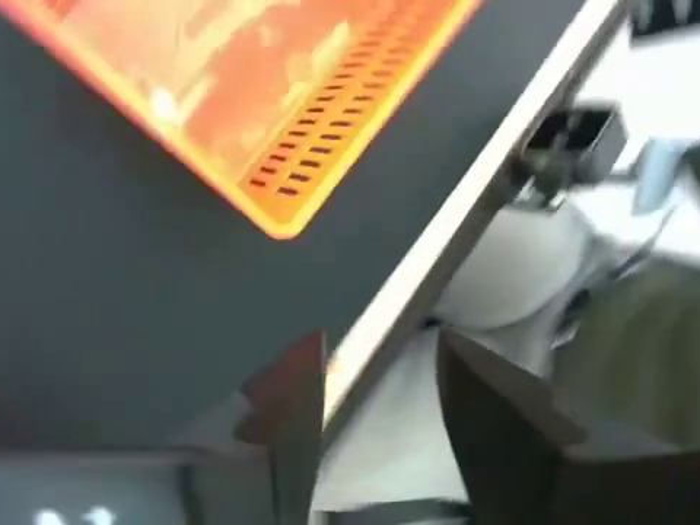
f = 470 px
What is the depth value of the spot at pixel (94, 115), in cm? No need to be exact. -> 18 centimetres
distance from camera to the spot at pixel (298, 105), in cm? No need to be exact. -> 22 centimetres
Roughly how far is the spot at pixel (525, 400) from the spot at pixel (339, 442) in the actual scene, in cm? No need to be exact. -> 22 centimetres
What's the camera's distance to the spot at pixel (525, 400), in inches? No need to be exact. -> 3 inches
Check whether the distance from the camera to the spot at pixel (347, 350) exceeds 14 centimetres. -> Yes
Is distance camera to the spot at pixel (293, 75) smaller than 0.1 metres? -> No
